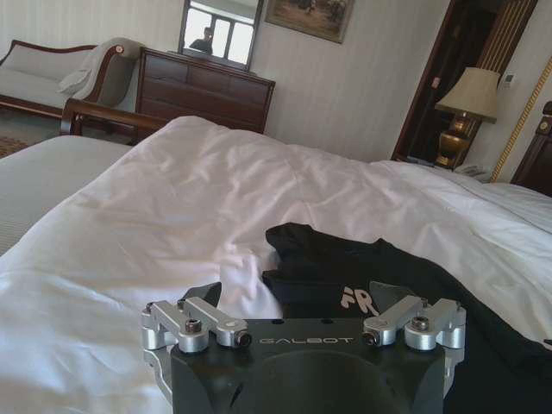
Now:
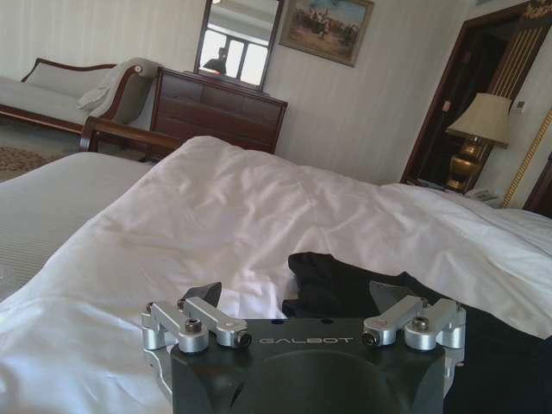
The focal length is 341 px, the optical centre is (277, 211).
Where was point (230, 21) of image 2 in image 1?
[215, 0]
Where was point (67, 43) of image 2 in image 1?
[44, 23]
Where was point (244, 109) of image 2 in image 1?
[231, 89]
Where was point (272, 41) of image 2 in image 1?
[258, 19]
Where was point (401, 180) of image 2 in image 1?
[390, 158]
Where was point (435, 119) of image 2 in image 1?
[425, 96]
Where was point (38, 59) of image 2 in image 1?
[14, 41]
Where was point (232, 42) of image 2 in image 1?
[218, 21]
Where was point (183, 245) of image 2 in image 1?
[163, 221]
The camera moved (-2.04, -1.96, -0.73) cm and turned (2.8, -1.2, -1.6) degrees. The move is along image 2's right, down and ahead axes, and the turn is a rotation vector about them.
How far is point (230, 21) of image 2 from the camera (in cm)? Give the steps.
Match in image 1: (215, 0)
Lens distortion: small
With the camera's turn undone = (215, 0) rotated by (-2.8, 1.2, 1.6) degrees = (229, 22)
Parallax in x = 229 - 230 = -1 px, too small to triangulate
Depth ~ 318.8 cm
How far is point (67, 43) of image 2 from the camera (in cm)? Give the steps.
Match in image 1: (44, 23)
Lens distortion: small
With the camera's turn undone = (44, 23) rotated by (-2.8, 1.2, 1.6) degrees = (65, 41)
Parallax in x = 65 - 67 = -2 px, too small to triangulate
Depth ~ 315.2 cm
